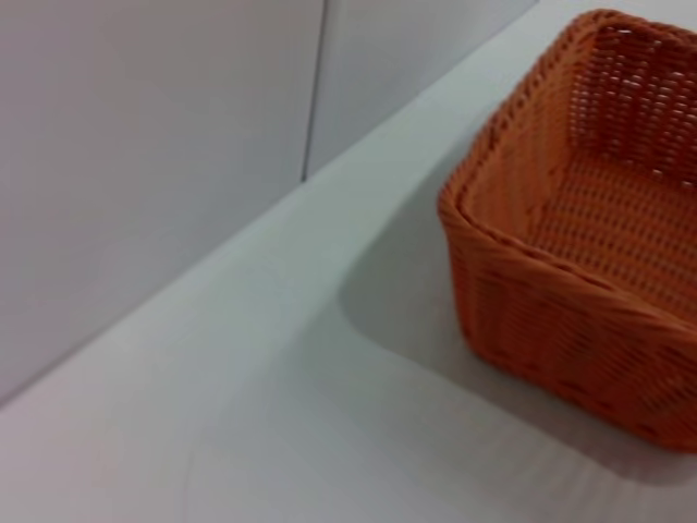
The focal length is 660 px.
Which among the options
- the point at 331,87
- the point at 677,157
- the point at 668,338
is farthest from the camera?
the point at 677,157

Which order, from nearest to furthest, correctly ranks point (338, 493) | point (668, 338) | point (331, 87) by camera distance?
point (668, 338)
point (338, 493)
point (331, 87)

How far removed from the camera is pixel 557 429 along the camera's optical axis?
32.6cm

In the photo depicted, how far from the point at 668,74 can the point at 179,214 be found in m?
0.323

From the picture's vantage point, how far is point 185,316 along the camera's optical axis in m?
0.346

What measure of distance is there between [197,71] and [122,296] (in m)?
0.117

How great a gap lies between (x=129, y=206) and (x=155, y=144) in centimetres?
3.1

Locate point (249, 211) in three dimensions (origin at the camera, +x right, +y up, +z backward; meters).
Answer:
(-0.054, 0.031, -0.394)

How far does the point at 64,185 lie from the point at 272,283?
0.136 metres

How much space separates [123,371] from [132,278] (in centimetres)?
4.5

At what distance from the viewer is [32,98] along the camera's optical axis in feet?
0.744

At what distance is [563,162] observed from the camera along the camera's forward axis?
45.2cm

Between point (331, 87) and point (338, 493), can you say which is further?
point (331, 87)

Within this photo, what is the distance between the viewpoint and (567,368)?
1.001 ft

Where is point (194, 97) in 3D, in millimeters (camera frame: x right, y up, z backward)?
(-65, 74, -296)

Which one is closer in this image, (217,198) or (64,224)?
(64,224)

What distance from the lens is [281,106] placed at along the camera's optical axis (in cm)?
36.2

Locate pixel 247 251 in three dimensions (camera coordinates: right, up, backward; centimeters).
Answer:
(-5.4, 0.8, -38.4)

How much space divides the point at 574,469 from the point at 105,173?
248 mm

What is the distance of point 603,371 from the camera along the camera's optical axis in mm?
292

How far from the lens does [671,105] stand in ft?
1.448

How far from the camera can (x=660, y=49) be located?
16.76 inches
